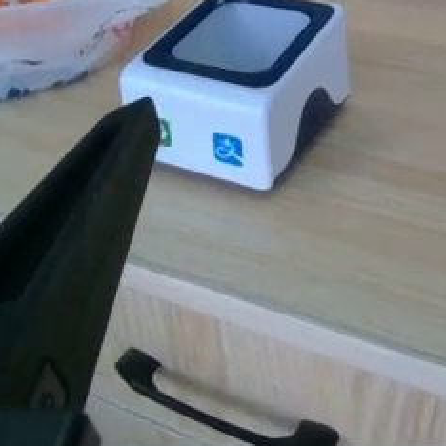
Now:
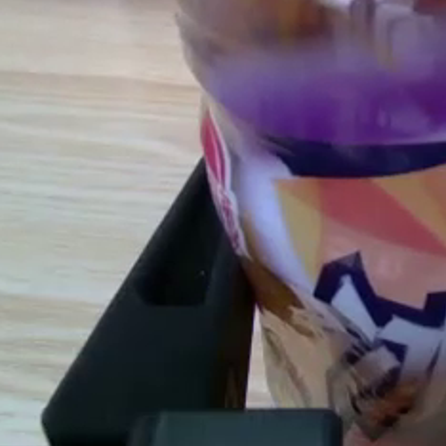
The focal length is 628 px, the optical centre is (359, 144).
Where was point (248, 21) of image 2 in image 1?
out of view
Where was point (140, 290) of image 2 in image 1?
on the gripper
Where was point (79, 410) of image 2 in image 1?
on the gripper
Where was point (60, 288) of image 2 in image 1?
out of view
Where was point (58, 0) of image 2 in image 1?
out of view
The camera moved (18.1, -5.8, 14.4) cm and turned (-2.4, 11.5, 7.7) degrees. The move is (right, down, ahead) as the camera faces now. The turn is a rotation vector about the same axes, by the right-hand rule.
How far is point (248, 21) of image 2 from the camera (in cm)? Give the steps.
In image 1: out of view, so can't triangulate
Depth by eye ≈ 6.3 cm
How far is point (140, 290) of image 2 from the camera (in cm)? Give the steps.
In image 1: it moves with the camera, so can't triangulate
Depth by eye ≈ 8.3 cm
